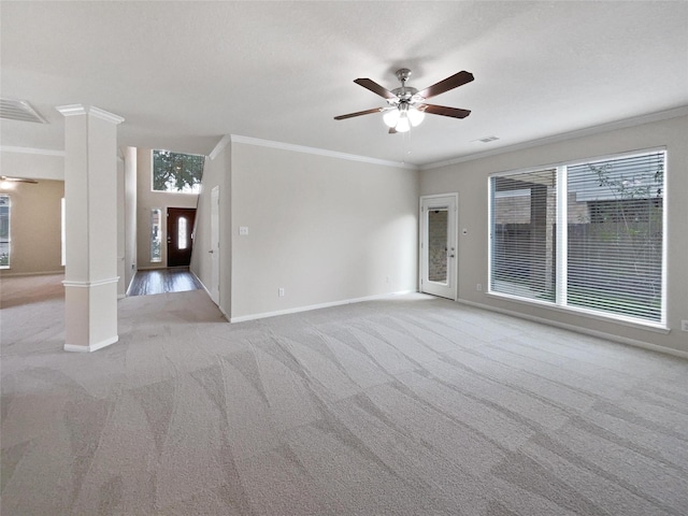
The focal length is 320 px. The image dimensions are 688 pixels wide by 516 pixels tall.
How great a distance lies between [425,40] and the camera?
2.27 m

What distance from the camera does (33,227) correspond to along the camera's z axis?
8867mm

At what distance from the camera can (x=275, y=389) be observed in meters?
2.76

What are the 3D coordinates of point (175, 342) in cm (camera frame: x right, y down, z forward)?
(-205, 103, 390)

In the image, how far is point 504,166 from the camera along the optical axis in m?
5.33

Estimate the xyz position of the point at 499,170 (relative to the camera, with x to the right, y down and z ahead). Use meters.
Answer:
(2.63, -1.48, 5.41)

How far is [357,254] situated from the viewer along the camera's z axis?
6066 mm

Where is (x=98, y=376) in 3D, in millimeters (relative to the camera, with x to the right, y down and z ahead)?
(-2282, 1103, 2967)

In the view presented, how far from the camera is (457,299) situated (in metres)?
6.20

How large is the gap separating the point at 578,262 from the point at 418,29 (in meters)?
3.97

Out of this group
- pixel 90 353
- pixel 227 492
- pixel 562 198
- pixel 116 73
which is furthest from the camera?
pixel 562 198

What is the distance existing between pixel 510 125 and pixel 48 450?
17.6 feet

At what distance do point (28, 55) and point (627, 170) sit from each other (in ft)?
20.3

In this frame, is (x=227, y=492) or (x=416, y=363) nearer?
(x=227, y=492)

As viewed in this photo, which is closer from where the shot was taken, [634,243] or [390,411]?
[390,411]

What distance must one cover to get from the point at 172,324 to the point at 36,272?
7.54m

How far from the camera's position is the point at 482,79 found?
112 inches

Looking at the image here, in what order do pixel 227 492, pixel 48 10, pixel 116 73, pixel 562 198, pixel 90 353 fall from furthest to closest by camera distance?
pixel 562 198
pixel 90 353
pixel 116 73
pixel 48 10
pixel 227 492

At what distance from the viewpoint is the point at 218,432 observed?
2.17 meters

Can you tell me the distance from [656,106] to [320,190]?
171 inches

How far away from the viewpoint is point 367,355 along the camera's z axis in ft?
11.6

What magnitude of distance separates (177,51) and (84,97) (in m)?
1.62
